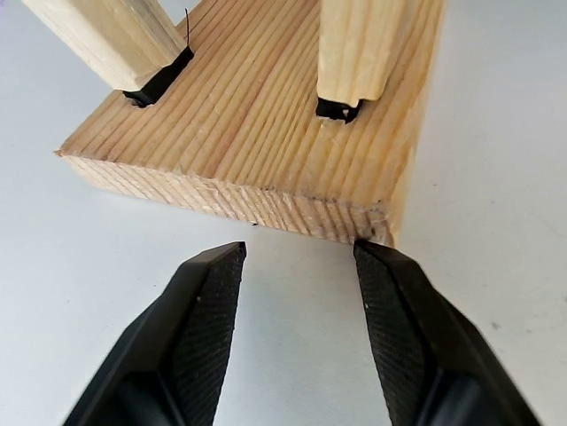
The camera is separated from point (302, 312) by 10 centimetres.
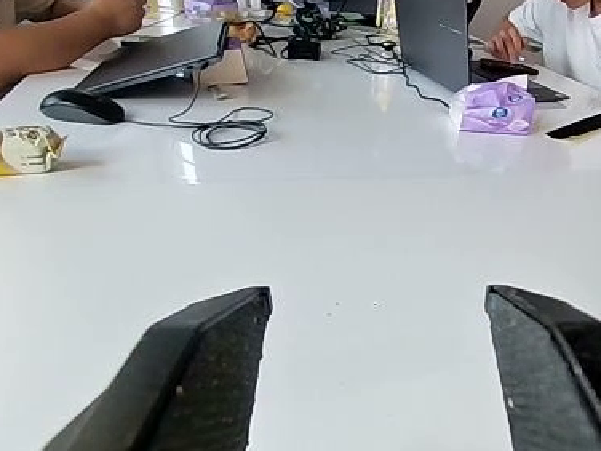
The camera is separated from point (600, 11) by 105 centimetres.
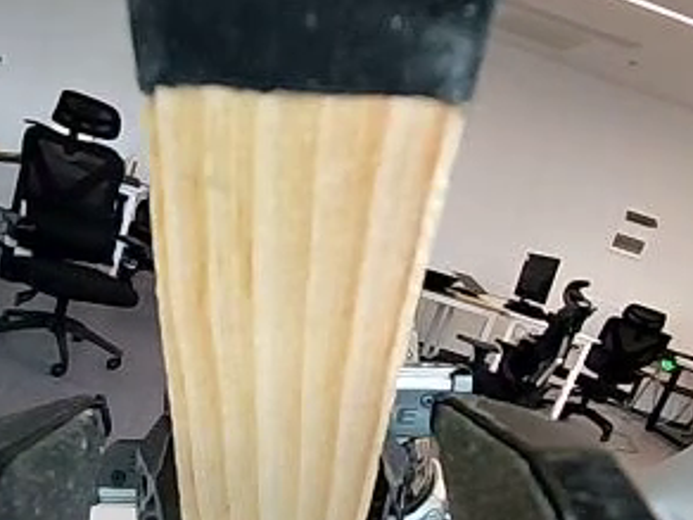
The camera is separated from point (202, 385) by 9 centimetres.
